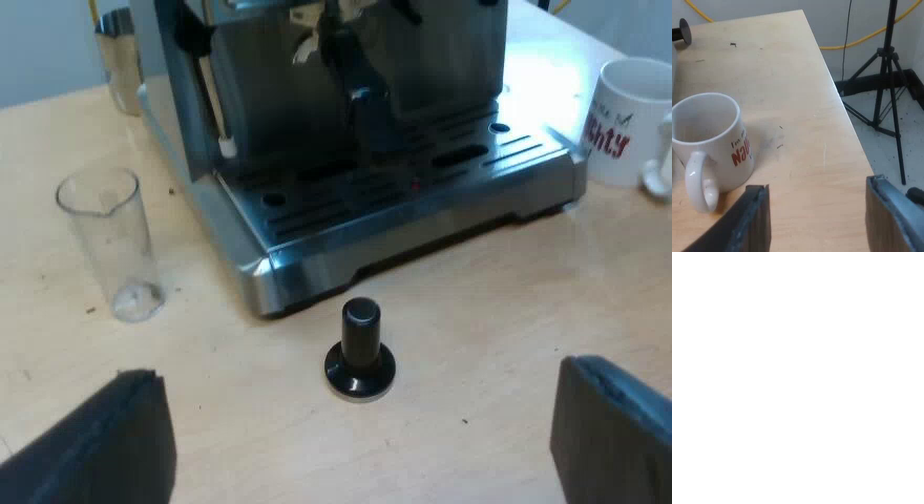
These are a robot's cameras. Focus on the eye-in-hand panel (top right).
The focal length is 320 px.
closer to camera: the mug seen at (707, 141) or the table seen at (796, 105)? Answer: the mug
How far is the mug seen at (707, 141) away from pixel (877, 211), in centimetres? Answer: about 25.4 centimetres
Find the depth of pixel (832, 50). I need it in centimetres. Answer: about 141.5 centimetres
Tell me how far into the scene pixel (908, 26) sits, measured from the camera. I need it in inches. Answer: about 54.8 inches
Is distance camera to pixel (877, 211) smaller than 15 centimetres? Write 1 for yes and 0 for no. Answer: 1
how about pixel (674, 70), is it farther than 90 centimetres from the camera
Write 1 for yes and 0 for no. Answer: 0
